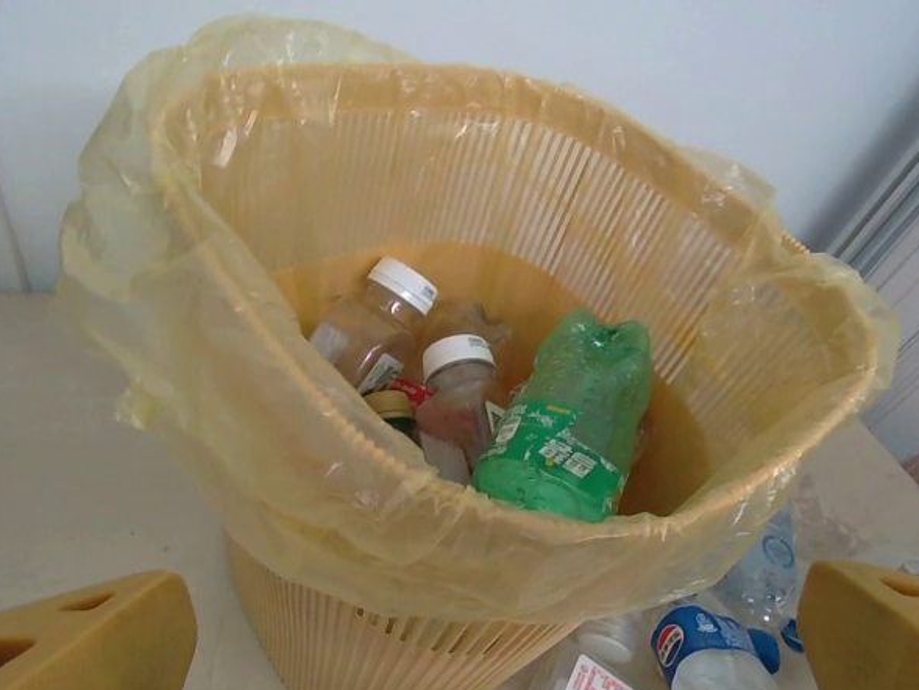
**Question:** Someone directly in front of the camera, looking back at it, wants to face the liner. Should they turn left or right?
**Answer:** right

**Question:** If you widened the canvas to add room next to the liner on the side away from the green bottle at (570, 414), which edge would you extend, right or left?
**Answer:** left

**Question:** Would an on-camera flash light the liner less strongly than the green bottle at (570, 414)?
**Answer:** no

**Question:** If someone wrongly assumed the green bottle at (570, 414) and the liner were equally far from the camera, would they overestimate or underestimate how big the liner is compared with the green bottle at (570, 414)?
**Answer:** overestimate

